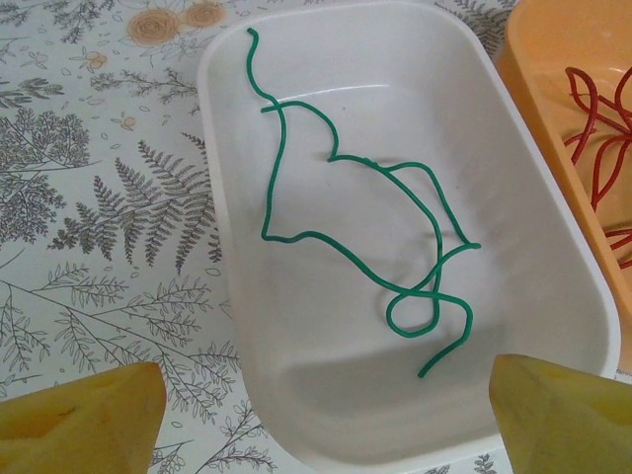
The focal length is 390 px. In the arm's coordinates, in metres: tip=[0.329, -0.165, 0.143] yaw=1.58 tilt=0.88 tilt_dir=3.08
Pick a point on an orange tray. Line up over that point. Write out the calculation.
Orange tray: pixel (554, 35)
Spot straight below the gripper: (310, 396)
Offset right in the image ~ 0.169 m
Offset up in the image ~ 0.228 m
Image right, in the arm's axes = (cos(yaw), sin(yaw)) = (cos(1.58), sin(1.58)) = (-0.009, 1.000)
Image up, in the arm's axes = (-sin(yaw), cos(yaw)) = (-1.000, -0.009)
Move = offset right * image right + offset up * image up = 0.169 * (-0.009, 1.000) + 0.228 * (-1.000, -0.009) = (-0.230, 0.167) m
New position = tip + move = (0.329, -0.165) + (-0.230, 0.167) = (0.099, 0.002) m
Length of the move = sqrt((-0.230)**2 + 0.167**2) = 0.284 m
Lined up before the move (within 0.02 m)? 0.284 >= 0.02, so no
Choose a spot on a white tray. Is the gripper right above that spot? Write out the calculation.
White tray: pixel (409, 88)
Spot straight below the gripper: (310, 396)
Offset right in the image ~ 0.071 m
Offset up in the image ~ 0.202 m
Image right, in the arm's axes = (cos(yaw), sin(yaw)) = (cos(1.58), sin(1.58)) = (-0.009, 1.000)
Image up, in the arm's axes = (-sin(yaw), cos(yaw)) = (-1.000, -0.009)
Move = offset right * image right + offset up * image up = 0.071 * (-0.009, 1.000) + 0.202 * (-1.000, -0.009) = (-0.203, 0.069) m
New position = tip + move = (0.329, -0.165) + (-0.203, 0.069) = (0.126, -0.096) m
Length of the move = sqrt((-0.203)**2 + 0.069**2) = 0.214 m
Lined up (within 0.02 m)? 0.214 >= 0.02, so no
